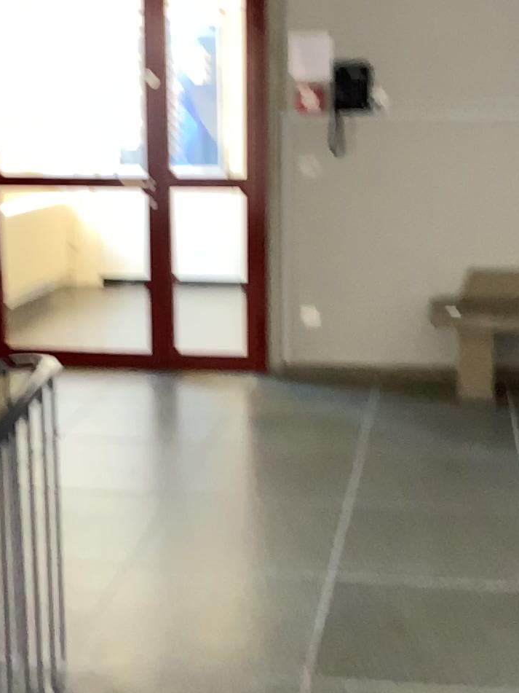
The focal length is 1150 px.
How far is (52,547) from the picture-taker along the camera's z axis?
2834 millimetres

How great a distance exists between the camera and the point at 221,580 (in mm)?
3705

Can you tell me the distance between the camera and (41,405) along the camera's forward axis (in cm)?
289

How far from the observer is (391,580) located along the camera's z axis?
370 cm

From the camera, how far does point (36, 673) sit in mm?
2698

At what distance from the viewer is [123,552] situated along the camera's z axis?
394 centimetres

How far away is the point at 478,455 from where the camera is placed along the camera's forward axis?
481 centimetres
